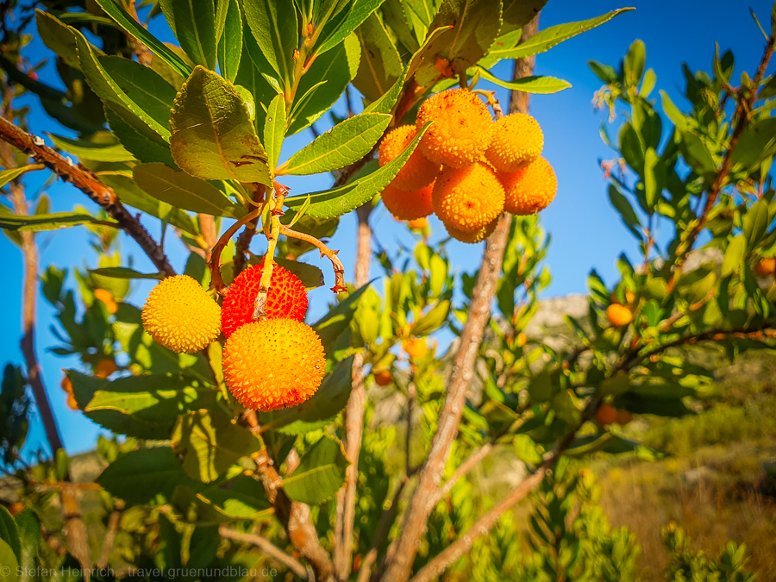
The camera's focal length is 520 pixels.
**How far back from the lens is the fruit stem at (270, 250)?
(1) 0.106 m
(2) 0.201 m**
(1) 0.106 m

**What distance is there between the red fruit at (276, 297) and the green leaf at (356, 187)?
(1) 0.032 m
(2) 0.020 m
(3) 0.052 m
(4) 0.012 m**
(1) 0.032 m

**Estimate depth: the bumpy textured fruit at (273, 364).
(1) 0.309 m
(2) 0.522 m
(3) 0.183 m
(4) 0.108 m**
(4) 0.108 m

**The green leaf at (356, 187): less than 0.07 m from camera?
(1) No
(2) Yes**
(1) No

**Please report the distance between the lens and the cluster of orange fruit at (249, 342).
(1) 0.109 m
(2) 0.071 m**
(1) 0.109 m

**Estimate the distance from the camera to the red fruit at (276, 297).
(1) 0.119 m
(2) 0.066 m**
(1) 0.119 m

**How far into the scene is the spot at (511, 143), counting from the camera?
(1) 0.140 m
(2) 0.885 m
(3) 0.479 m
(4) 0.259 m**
(1) 0.140 m

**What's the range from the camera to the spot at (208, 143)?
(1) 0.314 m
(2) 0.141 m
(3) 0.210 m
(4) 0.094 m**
(4) 0.094 m

